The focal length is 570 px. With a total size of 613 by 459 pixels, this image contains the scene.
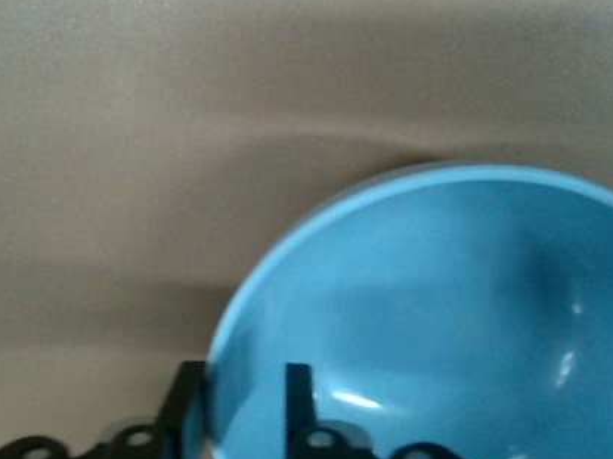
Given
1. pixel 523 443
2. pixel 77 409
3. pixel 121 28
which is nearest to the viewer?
pixel 121 28

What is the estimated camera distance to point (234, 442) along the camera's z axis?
157 millimetres

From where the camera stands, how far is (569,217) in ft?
0.52

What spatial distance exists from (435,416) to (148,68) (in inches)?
5.82

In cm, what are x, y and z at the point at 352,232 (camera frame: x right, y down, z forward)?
(1.4, 0.1, 17.8)

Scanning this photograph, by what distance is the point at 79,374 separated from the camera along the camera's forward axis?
0.696ft

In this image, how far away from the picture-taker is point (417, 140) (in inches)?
7.14

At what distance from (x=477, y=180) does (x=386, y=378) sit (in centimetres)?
7.5

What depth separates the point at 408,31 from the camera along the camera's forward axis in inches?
6.65

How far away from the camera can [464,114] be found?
7.03 inches

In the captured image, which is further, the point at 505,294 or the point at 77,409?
the point at 77,409

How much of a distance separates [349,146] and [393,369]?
7.7cm

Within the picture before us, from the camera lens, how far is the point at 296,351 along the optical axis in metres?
0.19

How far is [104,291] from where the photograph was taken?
0.20 m

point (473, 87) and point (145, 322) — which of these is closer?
point (473, 87)

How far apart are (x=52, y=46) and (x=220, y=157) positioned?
2.41 inches

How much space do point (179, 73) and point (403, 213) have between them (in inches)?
3.19

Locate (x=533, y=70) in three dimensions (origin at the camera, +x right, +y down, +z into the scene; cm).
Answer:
(6.9, -4.8, 17.4)

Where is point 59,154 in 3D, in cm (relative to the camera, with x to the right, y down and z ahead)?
(-8.0, -2.4, 18.1)

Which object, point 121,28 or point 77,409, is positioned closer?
point 121,28

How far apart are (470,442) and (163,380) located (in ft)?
0.36

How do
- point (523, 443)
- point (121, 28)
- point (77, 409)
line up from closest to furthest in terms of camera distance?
1. point (121, 28)
2. point (523, 443)
3. point (77, 409)

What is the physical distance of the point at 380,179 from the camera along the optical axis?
139 mm
